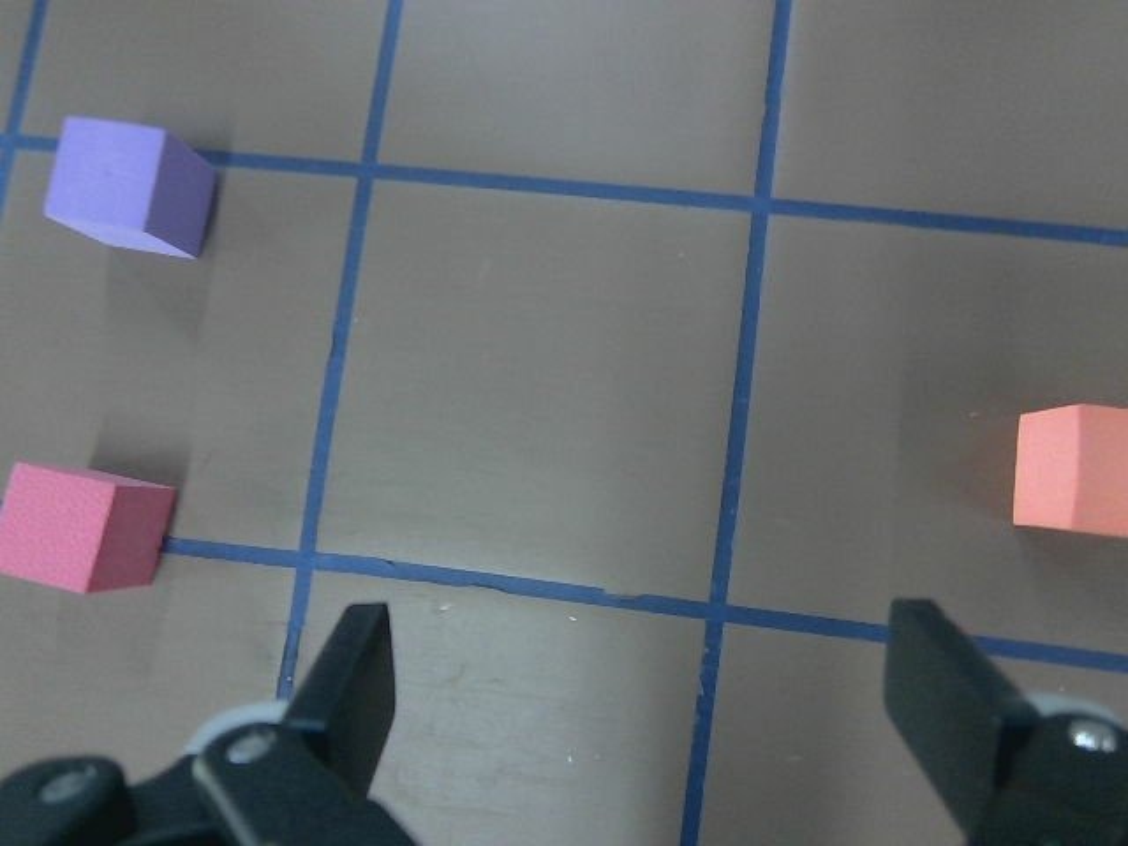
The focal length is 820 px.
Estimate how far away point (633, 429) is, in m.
0.477
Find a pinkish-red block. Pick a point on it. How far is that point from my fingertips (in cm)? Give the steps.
Where the fingertips would meet: at (637, 620), depth ≈ 15.9 cm
Pinkish-red block: at (80, 529), depth ≈ 43.2 cm
Forward = object depth - fingertip depth = 43.2 - 15.9 = 27.3 cm
Right of the fingertips ≈ -27.4 cm
Down from the fingertips ≈ 1.9 cm
Distance = √(forward² + right² + down²) = √(27.3² + (-27.4)² + 1.9²) = 38.7 cm
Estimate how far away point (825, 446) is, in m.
0.469
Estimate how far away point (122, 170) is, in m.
0.453
